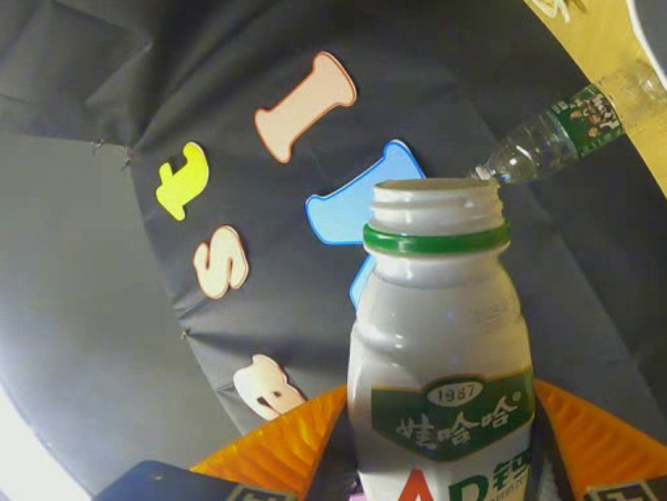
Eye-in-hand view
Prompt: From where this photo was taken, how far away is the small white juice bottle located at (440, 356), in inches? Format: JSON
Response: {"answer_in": 3.8}

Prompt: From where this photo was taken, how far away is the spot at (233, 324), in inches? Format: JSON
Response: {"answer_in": 41.8}

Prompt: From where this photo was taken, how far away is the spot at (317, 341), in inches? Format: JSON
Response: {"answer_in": 35.7}

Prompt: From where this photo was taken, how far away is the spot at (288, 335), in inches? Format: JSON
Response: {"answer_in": 37.6}

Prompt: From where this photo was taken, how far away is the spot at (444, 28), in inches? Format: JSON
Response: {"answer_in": 26.7}

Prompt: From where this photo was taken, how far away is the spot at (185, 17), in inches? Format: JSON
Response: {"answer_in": 33.7}

